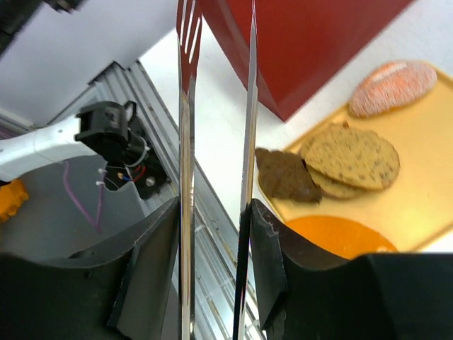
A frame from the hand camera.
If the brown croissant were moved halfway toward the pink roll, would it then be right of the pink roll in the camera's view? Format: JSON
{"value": "no"}
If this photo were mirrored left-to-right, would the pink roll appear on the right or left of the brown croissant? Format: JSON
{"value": "left"}
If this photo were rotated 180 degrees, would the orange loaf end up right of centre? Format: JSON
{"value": "no"}
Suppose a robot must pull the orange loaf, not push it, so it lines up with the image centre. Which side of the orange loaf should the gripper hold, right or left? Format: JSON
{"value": "left"}
